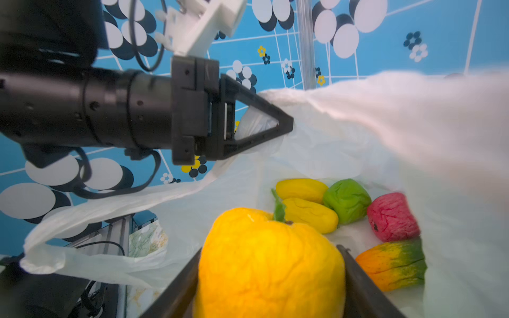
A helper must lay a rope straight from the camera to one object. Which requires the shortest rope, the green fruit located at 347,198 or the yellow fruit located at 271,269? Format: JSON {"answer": "the yellow fruit"}
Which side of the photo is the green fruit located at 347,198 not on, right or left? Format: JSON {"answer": "left"}
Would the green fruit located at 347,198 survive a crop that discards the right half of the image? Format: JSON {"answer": "no"}
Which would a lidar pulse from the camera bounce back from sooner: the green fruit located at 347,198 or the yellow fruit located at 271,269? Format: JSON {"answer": "the yellow fruit"}
